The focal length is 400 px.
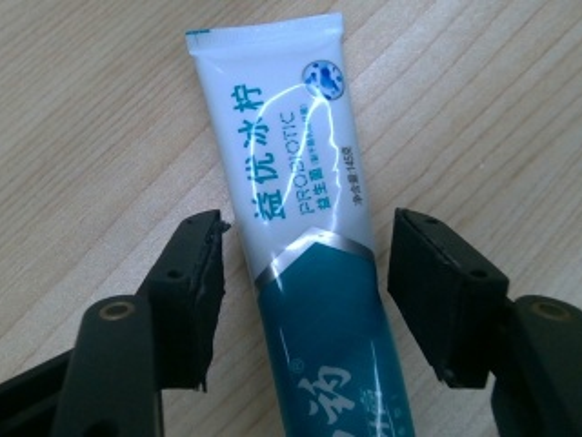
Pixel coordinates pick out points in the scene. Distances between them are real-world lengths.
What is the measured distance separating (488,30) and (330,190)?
7.2cm

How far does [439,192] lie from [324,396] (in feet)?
0.219

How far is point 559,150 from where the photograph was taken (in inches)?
4.76

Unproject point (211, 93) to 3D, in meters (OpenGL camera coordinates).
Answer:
(-0.022, 0.035, -0.108)

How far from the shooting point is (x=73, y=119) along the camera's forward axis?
0.121 meters

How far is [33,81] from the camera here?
4.79 inches

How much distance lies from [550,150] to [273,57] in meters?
0.086

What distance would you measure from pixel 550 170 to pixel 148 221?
4.78 inches

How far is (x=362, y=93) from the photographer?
0.399ft

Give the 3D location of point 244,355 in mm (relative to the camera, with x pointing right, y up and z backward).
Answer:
(-14, -41, -118)

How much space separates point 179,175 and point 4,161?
0.058m

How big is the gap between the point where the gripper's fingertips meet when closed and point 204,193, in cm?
3.4

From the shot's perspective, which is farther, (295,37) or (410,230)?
(295,37)

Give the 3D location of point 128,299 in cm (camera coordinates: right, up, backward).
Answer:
(-2.9, -1.4, -6.8)

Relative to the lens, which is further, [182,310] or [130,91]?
[130,91]

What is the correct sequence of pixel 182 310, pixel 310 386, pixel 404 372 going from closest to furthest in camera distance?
pixel 182 310 → pixel 310 386 → pixel 404 372

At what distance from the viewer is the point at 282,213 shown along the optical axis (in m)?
0.103

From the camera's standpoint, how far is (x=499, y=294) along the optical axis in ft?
0.227

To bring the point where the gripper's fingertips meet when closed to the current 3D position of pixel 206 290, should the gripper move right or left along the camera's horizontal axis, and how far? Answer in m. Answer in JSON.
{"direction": "left", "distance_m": 0.020}

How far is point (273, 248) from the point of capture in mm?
101

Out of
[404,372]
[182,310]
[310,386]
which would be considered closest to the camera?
[182,310]

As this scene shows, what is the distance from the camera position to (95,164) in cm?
12.1

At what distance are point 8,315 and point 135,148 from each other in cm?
6.7

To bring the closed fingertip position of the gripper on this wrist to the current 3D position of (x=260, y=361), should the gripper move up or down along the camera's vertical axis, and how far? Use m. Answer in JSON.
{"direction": "down", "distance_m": 0.037}

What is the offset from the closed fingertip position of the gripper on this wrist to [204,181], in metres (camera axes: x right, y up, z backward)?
(-0.030, 0.018, -0.007)

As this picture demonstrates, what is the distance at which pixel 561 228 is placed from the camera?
12.0 cm
